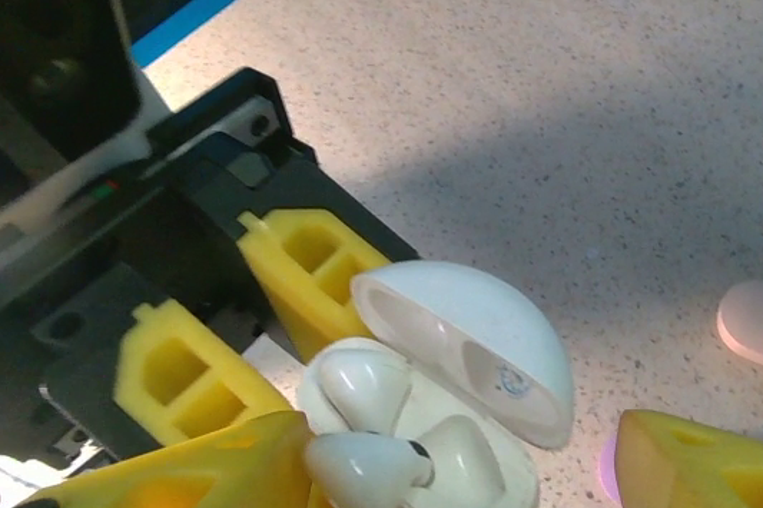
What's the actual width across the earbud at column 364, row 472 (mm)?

15

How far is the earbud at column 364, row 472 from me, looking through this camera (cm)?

8

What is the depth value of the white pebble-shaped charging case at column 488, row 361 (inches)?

4

